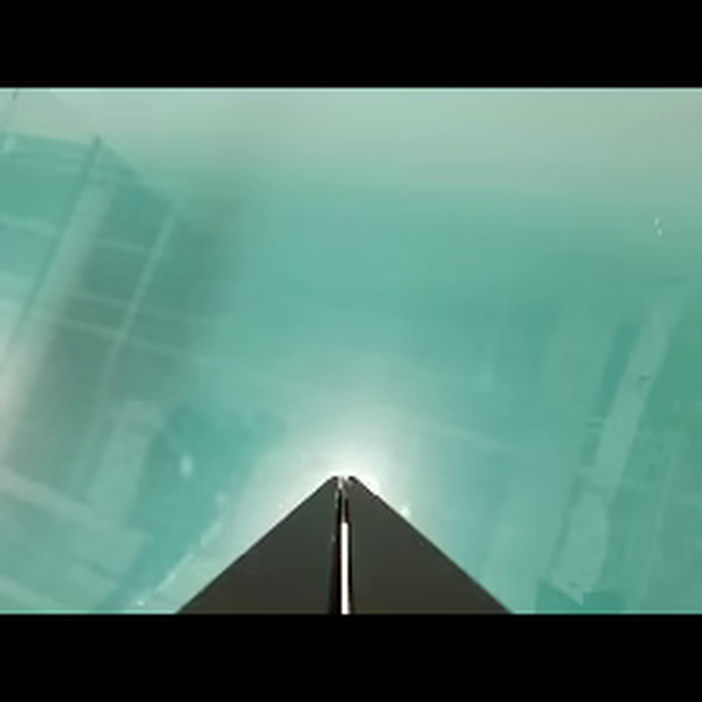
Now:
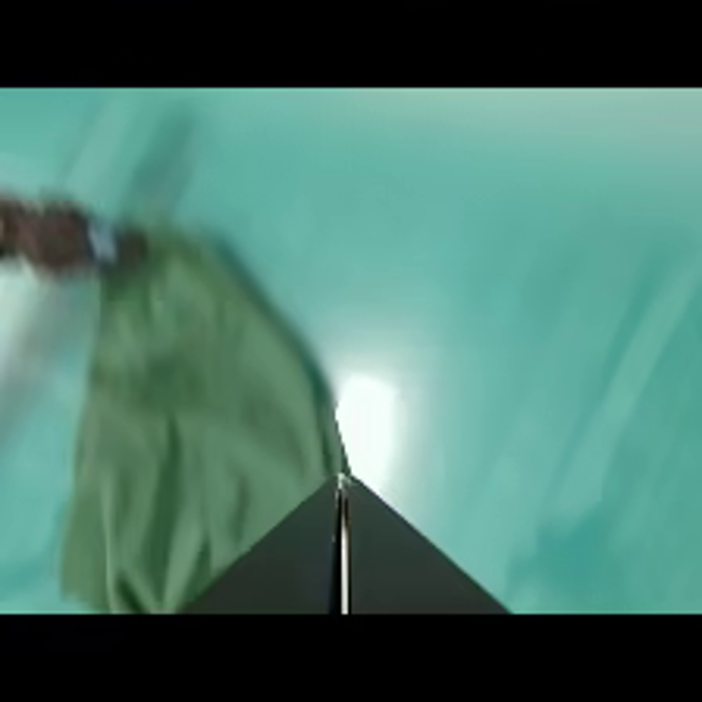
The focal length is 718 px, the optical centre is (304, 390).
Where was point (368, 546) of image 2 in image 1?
on the gripper
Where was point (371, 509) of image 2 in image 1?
on the gripper
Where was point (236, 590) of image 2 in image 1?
on the gripper
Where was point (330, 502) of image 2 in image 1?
on the gripper
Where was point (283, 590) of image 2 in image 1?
on the gripper
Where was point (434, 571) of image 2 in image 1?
on the gripper
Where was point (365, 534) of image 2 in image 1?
on the gripper
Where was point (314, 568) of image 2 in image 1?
on the gripper
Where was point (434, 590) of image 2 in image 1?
on the gripper
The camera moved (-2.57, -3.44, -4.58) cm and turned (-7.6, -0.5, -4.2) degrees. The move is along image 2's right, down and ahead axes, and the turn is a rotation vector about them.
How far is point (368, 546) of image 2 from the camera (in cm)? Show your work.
In image 1: it moves with the camera, so can't triangulate
Depth ~ 12.7 cm
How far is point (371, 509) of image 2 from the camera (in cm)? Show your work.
In image 1: it moves with the camera, so can't triangulate
Depth ~ 14.5 cm
